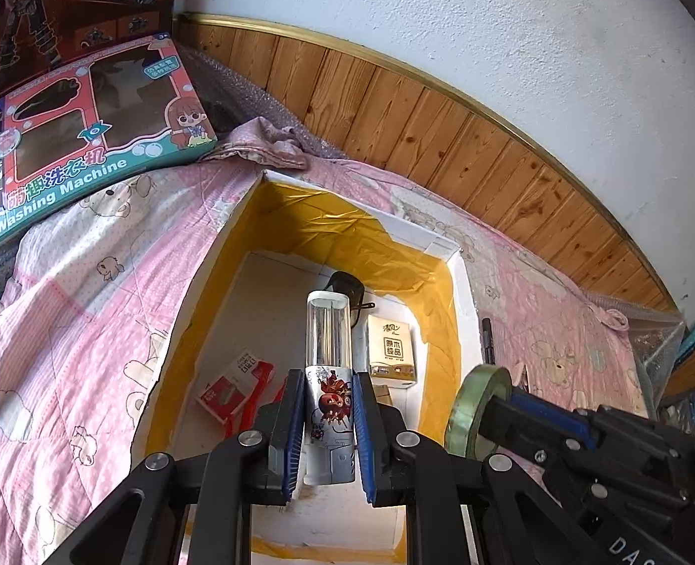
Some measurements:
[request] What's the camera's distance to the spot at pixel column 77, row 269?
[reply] 23.4 centimeters
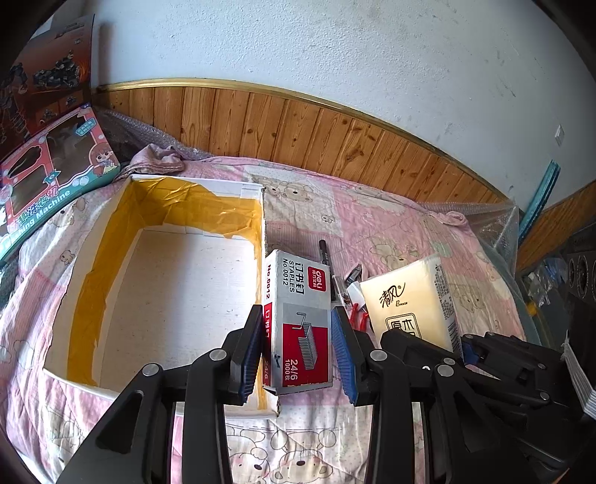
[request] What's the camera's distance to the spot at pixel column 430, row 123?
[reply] 51.4 centimeters
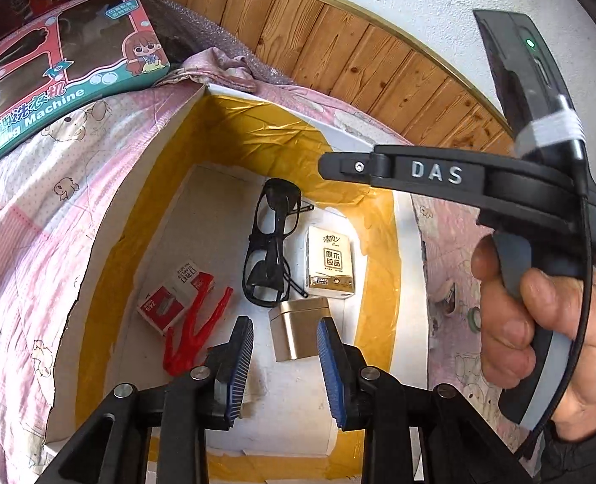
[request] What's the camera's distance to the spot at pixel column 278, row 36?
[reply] 39.3 centimeters
